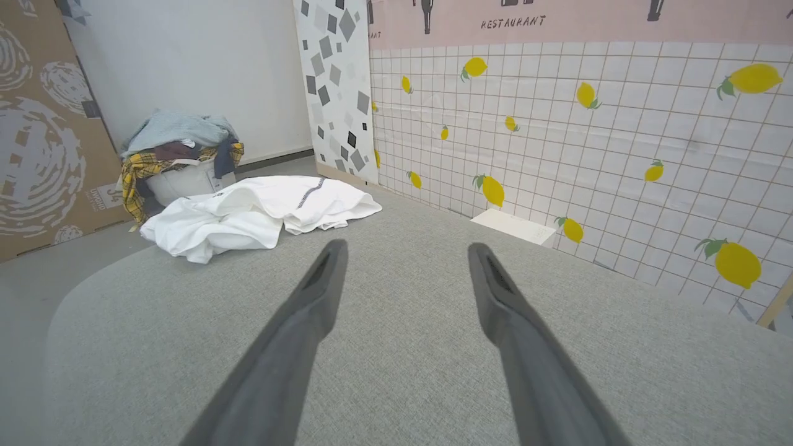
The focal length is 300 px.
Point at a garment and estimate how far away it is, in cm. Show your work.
Position in the image: (254, 214)
Edges: (155, 243), (351, 186)
Size in the image = √((351 - 155)² + (243 - 186)²) = 204 px
Physical size ≈ 27.2 cm
Depth = focal length × physical size / size in the image = 300 × 27.2 / 204 = 40.0 cm
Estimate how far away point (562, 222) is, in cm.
85.5
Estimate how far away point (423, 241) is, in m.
0.415
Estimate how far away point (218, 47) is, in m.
1.546
